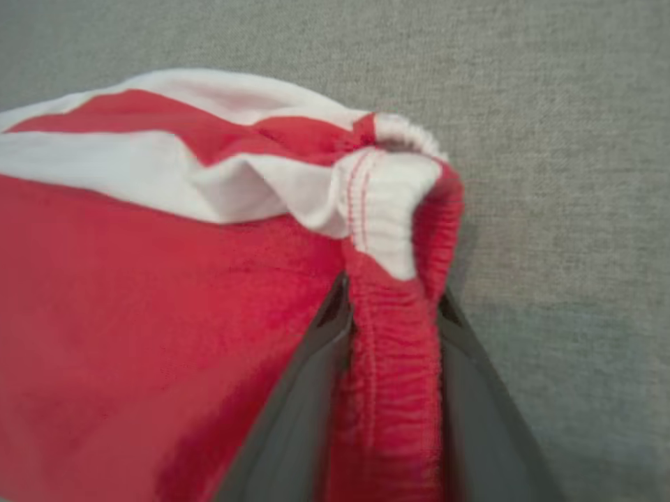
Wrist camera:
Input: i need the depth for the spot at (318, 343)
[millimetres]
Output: 73 millimetres
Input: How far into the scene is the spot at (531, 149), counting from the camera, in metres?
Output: 0.089 metres
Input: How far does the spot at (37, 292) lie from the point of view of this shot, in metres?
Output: 0.149 metres
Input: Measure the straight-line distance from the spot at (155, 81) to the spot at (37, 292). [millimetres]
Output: 98 millimetres
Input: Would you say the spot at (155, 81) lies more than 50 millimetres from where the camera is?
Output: yes
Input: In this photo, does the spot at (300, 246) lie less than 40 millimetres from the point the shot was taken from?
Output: no
